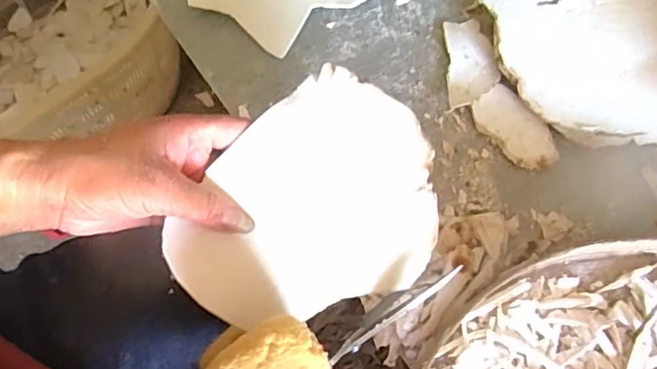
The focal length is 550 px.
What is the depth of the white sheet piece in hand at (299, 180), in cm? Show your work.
Endpoints: (207, 311), (409, 108)
Actual span ≈ 16.8 cm
Span in the image = sqrt((409 - 207)^2 + (311 - 108)^2) = 286 px
Depth = focal length * actual span / span in the image = 550 * 16.8 / 286 = 32.3 cm
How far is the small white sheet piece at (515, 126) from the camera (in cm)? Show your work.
Endpoints: (480, 95), (551, 164)
Actual span ≈ 7.3 cm
Span in the image = sqrt((551 - 480)^2 + (164 - 95)^2) = 99 px
Depth = focal length * actual span / span in the image = 550 * 7.3 / 99 = 40.6 cm
